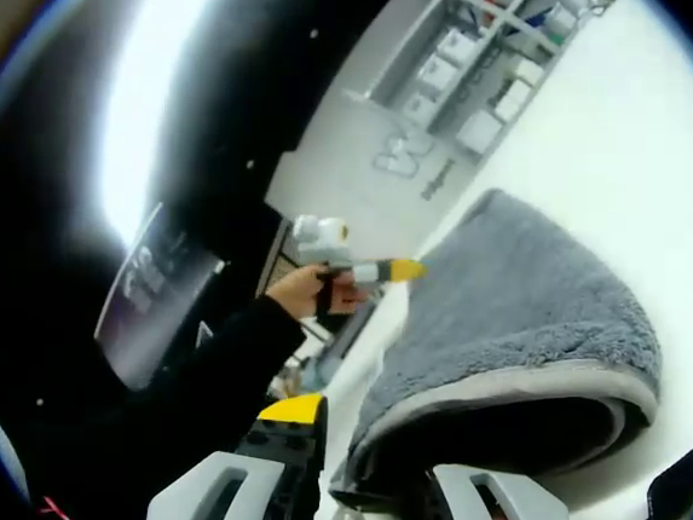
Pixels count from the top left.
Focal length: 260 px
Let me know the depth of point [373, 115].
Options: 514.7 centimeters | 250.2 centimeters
250.2 centimeters
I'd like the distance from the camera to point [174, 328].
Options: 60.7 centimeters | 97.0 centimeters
60.7 centimeters
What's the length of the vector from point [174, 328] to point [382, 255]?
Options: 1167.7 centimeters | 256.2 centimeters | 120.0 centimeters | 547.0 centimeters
256.2 centimeters
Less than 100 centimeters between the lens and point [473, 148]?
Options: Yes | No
No
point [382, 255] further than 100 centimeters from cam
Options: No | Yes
Yes
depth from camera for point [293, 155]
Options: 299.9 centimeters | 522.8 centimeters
299.9 centimeters
